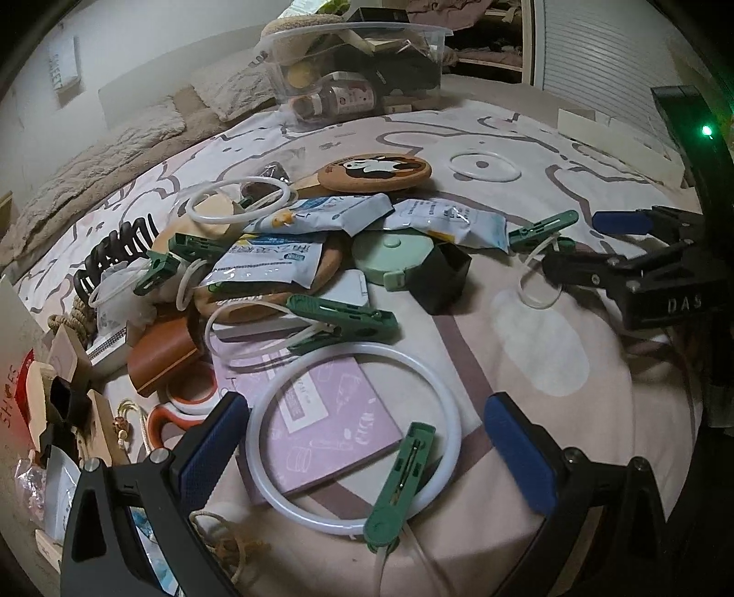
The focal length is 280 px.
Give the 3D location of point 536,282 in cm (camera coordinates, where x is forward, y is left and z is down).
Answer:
(14.1, -10.0, -1.9)

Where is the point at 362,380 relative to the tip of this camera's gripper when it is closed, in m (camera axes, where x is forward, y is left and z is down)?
(-0.013, 0.000, -0.007)

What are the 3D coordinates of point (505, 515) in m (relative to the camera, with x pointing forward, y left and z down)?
(0.073, -0.051, 0.072)

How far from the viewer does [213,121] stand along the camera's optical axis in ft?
1.859

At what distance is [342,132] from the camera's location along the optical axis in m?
0.385

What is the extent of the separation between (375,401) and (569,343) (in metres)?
0.099

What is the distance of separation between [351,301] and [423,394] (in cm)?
5.5

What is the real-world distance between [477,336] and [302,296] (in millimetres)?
83

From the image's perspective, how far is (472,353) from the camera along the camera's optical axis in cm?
12.2

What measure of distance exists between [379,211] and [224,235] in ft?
0.342

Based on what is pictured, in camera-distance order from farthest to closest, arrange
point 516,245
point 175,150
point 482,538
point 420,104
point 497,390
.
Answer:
point 175,150 > point 420,104 > point 516,245 > point 497,390 > point 482,538

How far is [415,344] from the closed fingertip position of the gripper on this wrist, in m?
0.032

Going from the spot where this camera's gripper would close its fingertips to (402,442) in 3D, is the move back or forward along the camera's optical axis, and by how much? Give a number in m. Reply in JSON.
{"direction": "back", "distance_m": 0.031}

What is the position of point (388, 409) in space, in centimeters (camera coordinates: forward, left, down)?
(11.1, -1.0, 3.9)

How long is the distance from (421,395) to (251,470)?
7.6cm

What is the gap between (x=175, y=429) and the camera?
0.113 metres

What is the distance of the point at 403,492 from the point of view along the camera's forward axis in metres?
0.072

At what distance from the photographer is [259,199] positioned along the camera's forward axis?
224 mm

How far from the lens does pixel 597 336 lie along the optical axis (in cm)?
10.9

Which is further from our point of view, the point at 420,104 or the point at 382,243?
the point at 420,104

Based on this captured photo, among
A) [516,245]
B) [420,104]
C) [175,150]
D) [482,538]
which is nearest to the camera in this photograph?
[482,538]

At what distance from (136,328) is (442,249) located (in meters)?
0.196

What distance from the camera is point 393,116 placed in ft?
1.408

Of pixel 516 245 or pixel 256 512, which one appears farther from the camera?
pixel 516 245

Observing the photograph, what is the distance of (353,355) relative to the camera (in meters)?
0.128

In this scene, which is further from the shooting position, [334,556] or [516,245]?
[516,245]

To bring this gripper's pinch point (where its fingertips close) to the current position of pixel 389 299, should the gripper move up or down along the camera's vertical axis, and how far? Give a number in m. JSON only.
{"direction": "up", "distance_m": 0.043}
